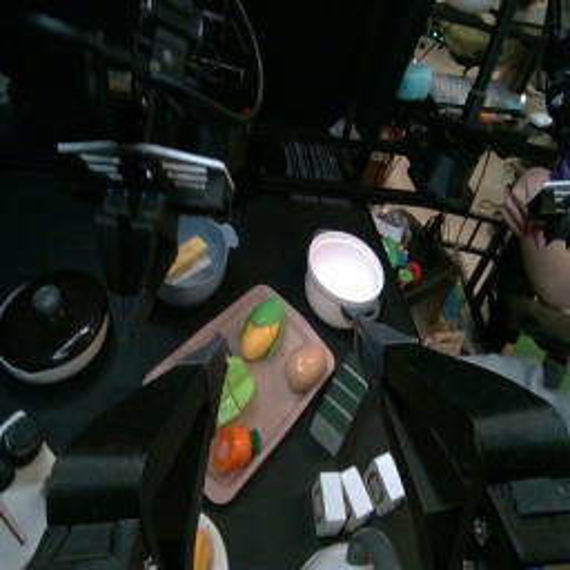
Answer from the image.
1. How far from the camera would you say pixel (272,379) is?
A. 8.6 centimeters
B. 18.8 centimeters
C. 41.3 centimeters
C. 41.3 centimeters
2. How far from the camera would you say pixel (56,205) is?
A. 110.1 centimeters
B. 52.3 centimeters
B. 52.3 centimeters
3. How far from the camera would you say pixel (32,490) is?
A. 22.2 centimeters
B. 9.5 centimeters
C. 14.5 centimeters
A. 22.2 centimeters
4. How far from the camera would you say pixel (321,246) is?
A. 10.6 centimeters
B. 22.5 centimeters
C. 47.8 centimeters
C. 47.8 centimeters
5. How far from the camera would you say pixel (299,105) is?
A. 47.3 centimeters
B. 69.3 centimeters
B. 69.3 centimeters
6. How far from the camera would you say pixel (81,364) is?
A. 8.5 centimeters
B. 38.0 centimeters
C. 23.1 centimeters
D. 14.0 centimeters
B. 38.0 centimeters
